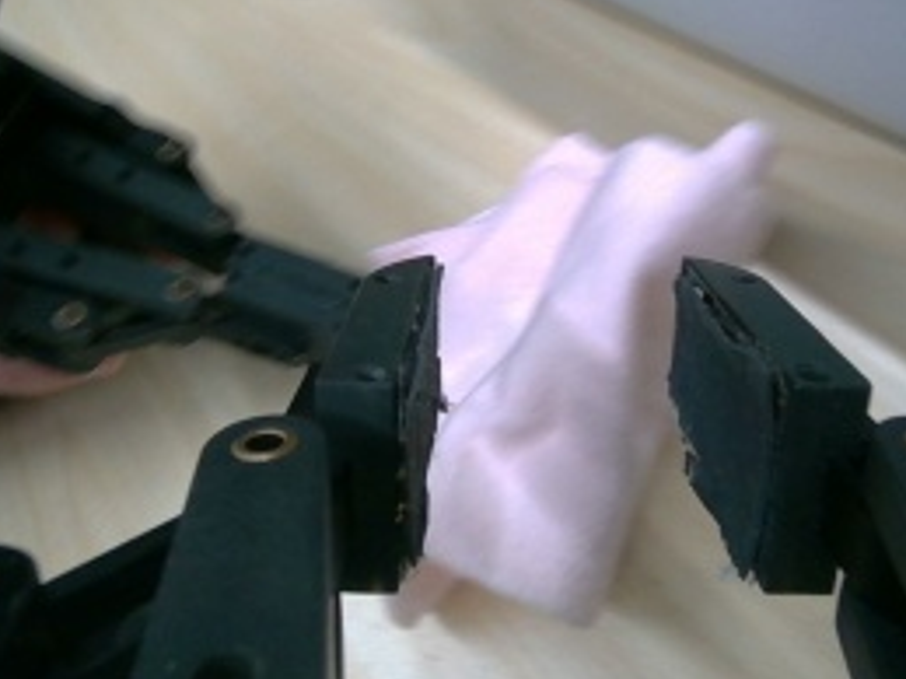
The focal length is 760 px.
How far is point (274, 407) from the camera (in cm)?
20.0
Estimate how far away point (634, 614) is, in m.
0.14
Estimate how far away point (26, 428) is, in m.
0.23
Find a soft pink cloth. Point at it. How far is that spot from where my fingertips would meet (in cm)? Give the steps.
Where the fingertips would meet: pixel (552, 317), depth ≈ 11.2 cm
Soft pink cloth: pixel (659, 204), depth ≈ 13.0 cm
Ahead = object depth − fingertip depth = 13.0 − 11.2 = 1.8 cm
Right of the fingertips ≈ 2.0 cm
Down from the fingertips ≈ -1.8 cm
Distance = √(ahead² + right² + down²) = √(1.8² + 2.0² + (-1.8)²) = 3.2 cm
